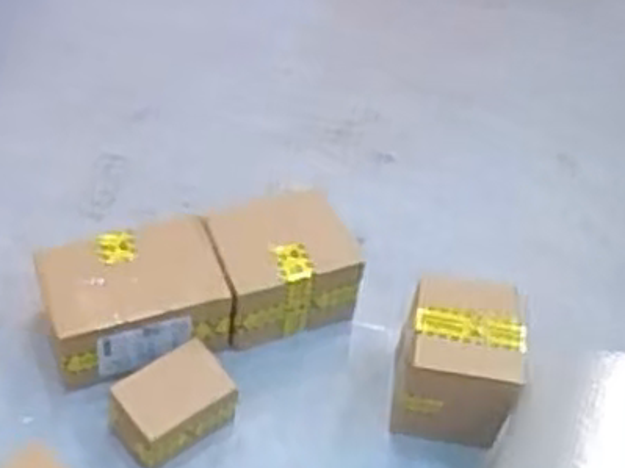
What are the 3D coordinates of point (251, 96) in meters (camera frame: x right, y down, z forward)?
(-0.109, -0.245, 1.900)

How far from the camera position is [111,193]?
5.766 ft

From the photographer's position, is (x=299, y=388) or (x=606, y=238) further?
(x=606, y=238)

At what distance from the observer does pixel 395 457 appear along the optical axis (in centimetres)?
150.1

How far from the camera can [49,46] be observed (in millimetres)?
1972

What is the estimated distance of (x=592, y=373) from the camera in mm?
1363

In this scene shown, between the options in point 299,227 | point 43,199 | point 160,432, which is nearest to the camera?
point 160,432

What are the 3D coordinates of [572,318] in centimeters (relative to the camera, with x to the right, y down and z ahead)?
(41.7, 13.6, 171.3)

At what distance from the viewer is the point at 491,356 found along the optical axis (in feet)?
4.616

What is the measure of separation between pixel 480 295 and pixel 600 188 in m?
0.563

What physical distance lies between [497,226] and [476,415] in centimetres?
46.1

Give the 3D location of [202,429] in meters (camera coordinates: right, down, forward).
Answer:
(-0.150, 0.268, 1.442)

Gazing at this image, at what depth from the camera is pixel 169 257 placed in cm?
149.7

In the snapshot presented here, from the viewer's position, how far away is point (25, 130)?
1.829 m

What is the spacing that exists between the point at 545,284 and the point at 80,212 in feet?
2.532

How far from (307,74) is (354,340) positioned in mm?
579

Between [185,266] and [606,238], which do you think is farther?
[606,238]

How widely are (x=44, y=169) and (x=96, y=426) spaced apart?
507 millimetres

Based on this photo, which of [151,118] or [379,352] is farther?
[151,118]

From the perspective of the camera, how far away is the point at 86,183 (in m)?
1.763

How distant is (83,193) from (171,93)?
268 millimetres

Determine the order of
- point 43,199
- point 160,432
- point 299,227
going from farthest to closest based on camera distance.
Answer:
point 43,199, point 299,227, point 160,432

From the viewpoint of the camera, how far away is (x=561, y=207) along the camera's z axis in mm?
1852
